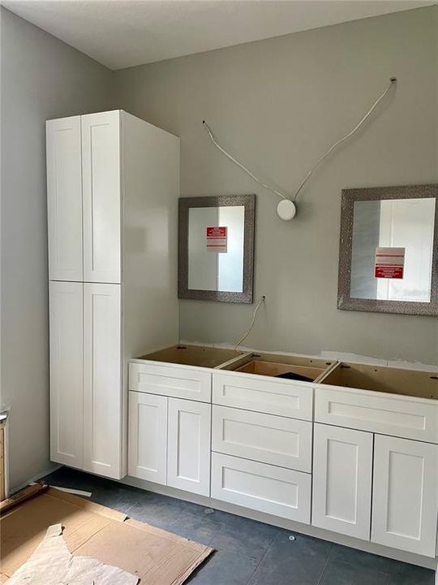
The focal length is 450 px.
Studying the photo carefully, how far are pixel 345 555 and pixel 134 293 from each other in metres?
1.72

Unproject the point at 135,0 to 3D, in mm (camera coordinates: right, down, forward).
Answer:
(-430, -1507, 2346)

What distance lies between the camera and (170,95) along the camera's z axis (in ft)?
10.00

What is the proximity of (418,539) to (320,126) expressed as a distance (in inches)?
84.8

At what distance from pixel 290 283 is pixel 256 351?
0.48 m

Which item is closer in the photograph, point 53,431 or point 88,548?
point 88,548

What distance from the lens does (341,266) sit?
258cm

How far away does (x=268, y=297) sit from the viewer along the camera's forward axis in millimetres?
2820

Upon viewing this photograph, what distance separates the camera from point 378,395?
2041mm

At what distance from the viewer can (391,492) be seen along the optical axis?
202 centimetres

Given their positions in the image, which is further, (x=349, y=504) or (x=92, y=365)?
(x=92, y=365)

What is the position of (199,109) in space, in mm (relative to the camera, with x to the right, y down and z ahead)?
(-130, -1193, 2959)

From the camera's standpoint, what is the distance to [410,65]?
2395mm

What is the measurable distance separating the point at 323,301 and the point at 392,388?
61 centimetres

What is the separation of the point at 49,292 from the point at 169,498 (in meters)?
1.41

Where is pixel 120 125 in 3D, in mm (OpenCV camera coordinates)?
(-539, -911, 2480)

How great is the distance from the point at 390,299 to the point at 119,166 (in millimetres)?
1648

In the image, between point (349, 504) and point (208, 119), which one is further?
point (208, 119)

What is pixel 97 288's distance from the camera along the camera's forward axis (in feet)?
8.54

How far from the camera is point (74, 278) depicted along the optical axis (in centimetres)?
268

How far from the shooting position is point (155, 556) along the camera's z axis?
2070mm
